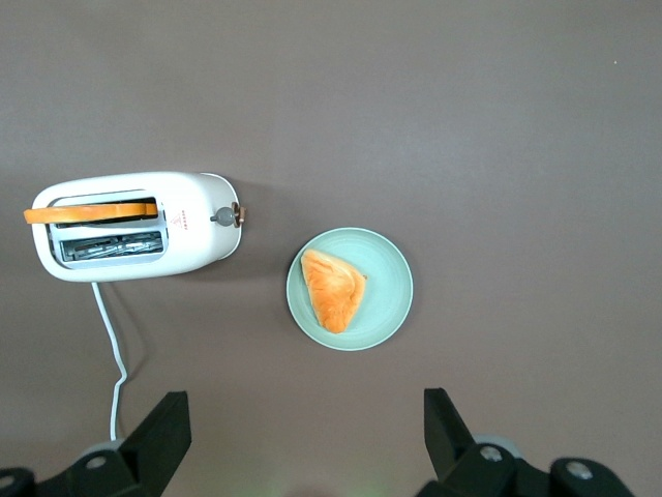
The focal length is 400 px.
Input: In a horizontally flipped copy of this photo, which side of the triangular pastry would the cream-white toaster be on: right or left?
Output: right
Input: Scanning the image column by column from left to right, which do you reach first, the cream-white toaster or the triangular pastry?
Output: the cream-white toaster
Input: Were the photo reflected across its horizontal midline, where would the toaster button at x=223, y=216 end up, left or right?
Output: left
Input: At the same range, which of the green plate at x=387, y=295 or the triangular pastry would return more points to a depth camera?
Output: the green plate
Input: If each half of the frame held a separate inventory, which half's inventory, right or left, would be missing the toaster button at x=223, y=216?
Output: right
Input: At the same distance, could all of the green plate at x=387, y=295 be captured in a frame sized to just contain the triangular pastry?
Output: no
